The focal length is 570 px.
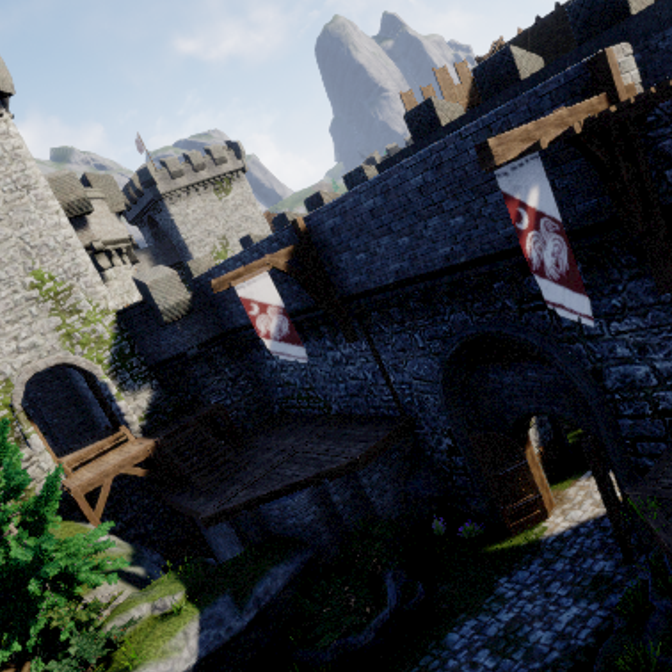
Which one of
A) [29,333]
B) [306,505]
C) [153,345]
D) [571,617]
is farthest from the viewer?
[153,345]

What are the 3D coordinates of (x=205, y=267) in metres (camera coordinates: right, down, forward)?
(-6.51, -3.42, 30.20)

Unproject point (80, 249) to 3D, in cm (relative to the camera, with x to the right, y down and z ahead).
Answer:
(-1003, -337, 2407)

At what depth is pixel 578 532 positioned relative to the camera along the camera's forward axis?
49.7ft

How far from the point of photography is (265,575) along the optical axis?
15376mm

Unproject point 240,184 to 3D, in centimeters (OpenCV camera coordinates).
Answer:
(-984, -1620, 6365)

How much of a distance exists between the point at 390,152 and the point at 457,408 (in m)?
57.3

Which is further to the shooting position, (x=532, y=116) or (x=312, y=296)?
(x=312, y=296)

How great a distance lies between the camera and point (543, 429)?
60.8 feet

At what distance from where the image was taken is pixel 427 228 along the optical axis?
13.3m

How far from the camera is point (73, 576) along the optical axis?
15.0 meters

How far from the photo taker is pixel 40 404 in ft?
97.1

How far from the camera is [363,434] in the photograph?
18.5 m

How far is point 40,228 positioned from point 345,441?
48.0 feet

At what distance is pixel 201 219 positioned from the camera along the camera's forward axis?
60.9 meters

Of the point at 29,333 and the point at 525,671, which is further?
the point at 29,333

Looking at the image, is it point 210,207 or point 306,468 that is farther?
point 210,207

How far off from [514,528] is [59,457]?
61.2 feet

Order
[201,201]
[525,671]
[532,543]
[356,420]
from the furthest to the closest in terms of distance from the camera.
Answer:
[201,201]
[356,420]
[532,543]
[525,671]

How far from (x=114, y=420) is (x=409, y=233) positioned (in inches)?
658

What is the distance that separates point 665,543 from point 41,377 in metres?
29.1

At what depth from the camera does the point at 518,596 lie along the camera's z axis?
13694mm

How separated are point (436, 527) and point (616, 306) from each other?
30.8 feet
